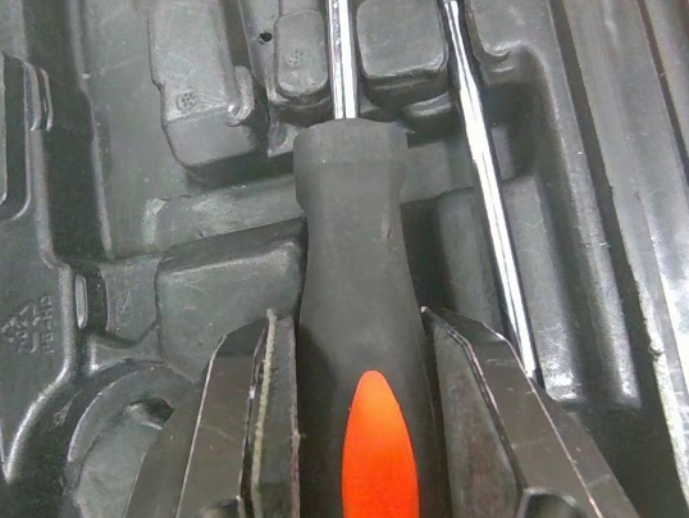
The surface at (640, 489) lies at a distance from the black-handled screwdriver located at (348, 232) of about 7 cm.
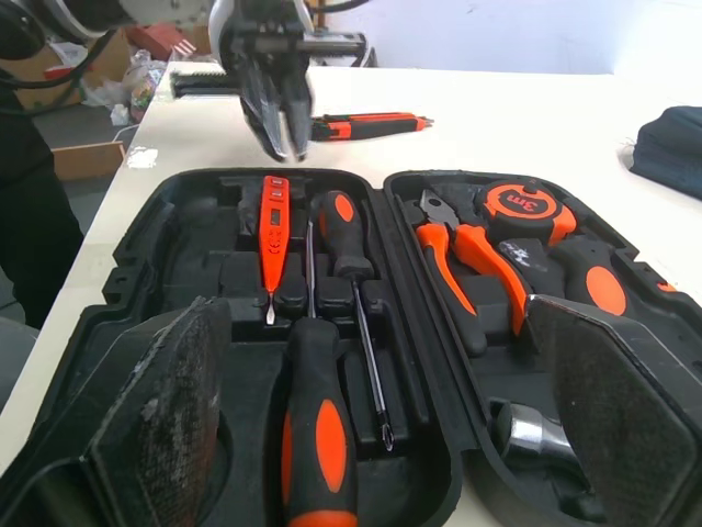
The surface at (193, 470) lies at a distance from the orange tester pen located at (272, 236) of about 19 cm.
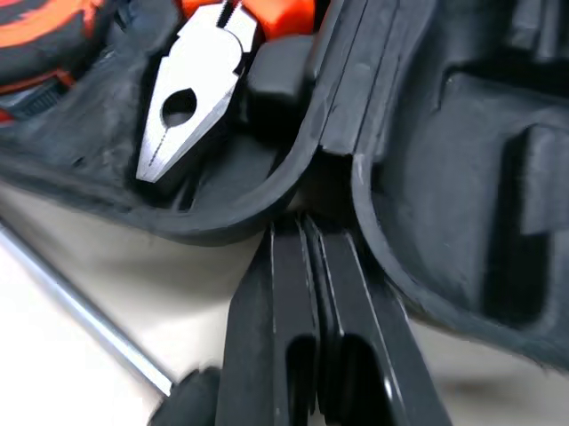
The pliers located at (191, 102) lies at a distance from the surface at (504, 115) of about 9 cm.
